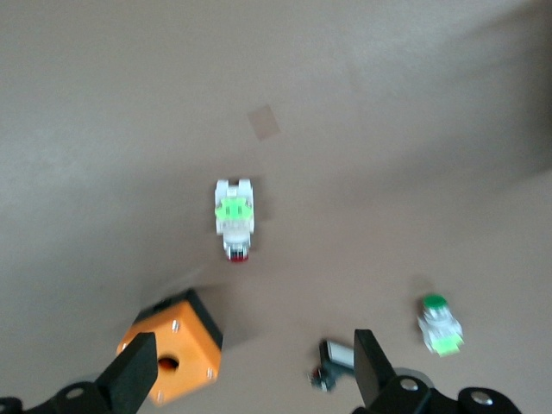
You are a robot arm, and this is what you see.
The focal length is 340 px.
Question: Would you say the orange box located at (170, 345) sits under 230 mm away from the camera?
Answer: No

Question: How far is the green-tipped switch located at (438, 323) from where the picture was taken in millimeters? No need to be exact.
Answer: Approx. 379 mm

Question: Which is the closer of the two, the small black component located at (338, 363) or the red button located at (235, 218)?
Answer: The red button

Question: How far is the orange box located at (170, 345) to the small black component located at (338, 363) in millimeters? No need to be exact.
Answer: Approx. 187 mm

